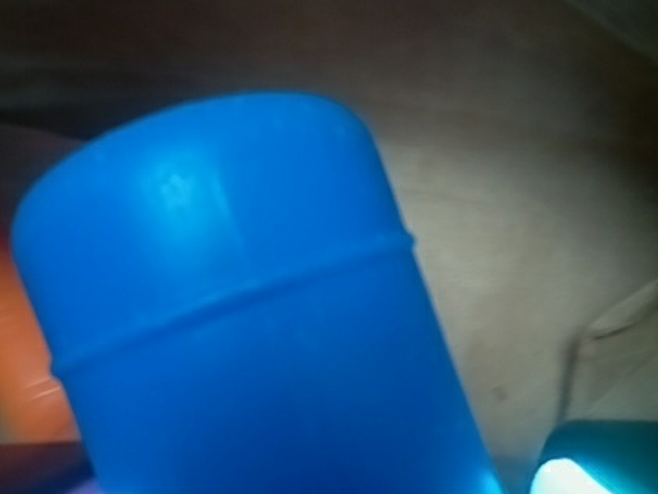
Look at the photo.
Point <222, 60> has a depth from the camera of one hundred forty-one millimetres.
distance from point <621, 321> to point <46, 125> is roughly one hundred seventy millimetres
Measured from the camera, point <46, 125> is one hundred fifty millimetres away.
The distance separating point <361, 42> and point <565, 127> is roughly fifty-seven millimetres.
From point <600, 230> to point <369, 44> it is seventy-eight millimetres.
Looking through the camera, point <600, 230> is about one hundred thirty-six millimetres away.
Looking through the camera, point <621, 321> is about one hundred thirty-three millimetres away.
